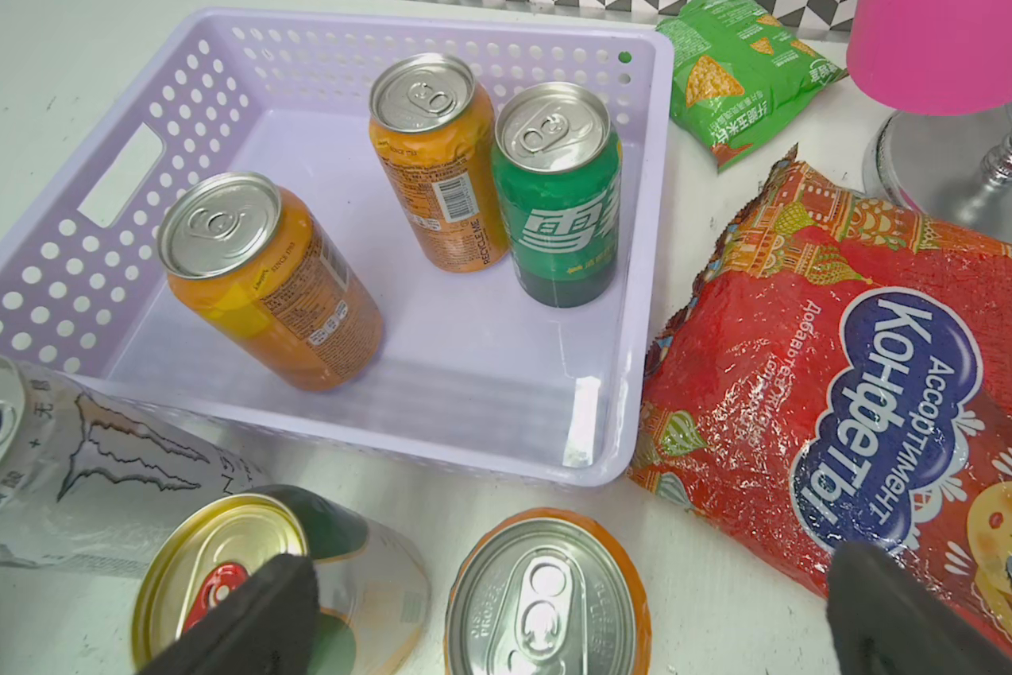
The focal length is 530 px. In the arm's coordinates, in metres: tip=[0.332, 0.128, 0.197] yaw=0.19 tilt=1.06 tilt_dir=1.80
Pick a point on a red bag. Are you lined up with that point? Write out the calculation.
Red bag: pixel (934, 406)
Going straight down, the gripper lands at: (561, 600)
Error right in the image ≈ 0.168 m
Error up in the image ≈ 0.076 m
Image right, in the arm's axes = (cos(yaw), sin(yaw)) = (cos(0.19), sin(0.19)) = (0.982, 0.189)
Image up, in the arm's axes = (-sin(yaw), cos(yaw)) = (-0.189, 0.982)
Move = error right × image right + error up × image up = 0.168 × (0.982, 0.189) + 0.076 × (-0.189, 0.982) = (0.151, 0.106) m
Goal = tip + move = (0.332, 0.128) + (0.151, 0.106) = (0.483, 0.234) m
Length of the move = √(0.151² + 0.106²) = 0.184 m
Lined up (within 0.02 m)? 0.184 ≥ 0.02, so no
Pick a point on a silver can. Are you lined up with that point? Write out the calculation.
Silver can: pixel (66, 467)
Going straight down, the gripper lands at: (561, 600)
Error right in the image ≈ -0.160 m
Error up in the image ≈ 0.034 m
Image right, in the arm's axes = (cos(yaw), sin(yaw)) = (cos(0.19), sin(0.19)) = (0.982, 0.189)
Image up, in the arm's axes = (-sin(yaw), cos(yaw)) = (-0.189, 0.982)
Move = error right × image right + error up × image up = -0.160 × (0.982, 0.189) + 0.034 × (-0.189, 0.982) = (-0.164, 0.003) m
Goal = tip + move = (0.332, 0.128) + (-0.164, 0.003) = (0.168, 0.131) m
Length of the move = √((-0.164)² + 0.003²) = 0.164 m
Lined up (within 0.02 m)? 0.164 ≥ 0.02, so no
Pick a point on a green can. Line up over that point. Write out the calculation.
Green can: pixel (562, 225)
Going straight down, the gripper lands at: (561, 600)
Error right in the image ≈ 0.003 m
Error up in the image ≈ 0.149 m
Image right, in the arm's axes = (cos(yaw), sin(yaw)) = (cos(0.19), sin(0.19)) = (0.982, 0.189)
Image up, in the arm's axes = (-sin(yaw), cos(yaw)) = (-0.189, 0.982)
Move = error right × image right + error up × image up = 0.003 × (0.982, 0.189) + 0.149 × (-0.189, 0.982) = (-0.025, 0.147) m
Goal = tip + move = (0.332, 0.128) + (-0.025, 0.147) = (0.307, 0.275) m
Length of the move = √((-0.025)² + 0.147²) = 0.149 m
Lined up before moving (within 0.02 m)? 0.149 ≥ 0.02, so no
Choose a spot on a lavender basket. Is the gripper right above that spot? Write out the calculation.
Lavender basket: pixel (314, 34)
Going straight down, the gripper lands at: (561, 600)
Error right in the image ≈ -0.166 m
Error up in the image ≈ 0.315 m
Image right, in the arm's axes = (cos(yaw), sin(yaw)) = (cos(0.19), sin(0.19)) = (0.982, 0.189)
Image up, in the arm's axes = (-sin(yaw), cos(yaw)) = (-0.189, 0.982)
Move = error right × image right + error up × image up = -0.166 × (0.982, 0.189) + 0.315 × (-0.189, 0.982) = (-0.223, 0.278) m
Goal = tip + move = (0.332, 0.128) + (-0.223, 0.278) = (0.109, 0.406) m
Length of the move = √((-0.223)² + 0.278²) = 0.356 m
Lined up (within 0.02 m)? 0.356 ≥ 0.02, so no
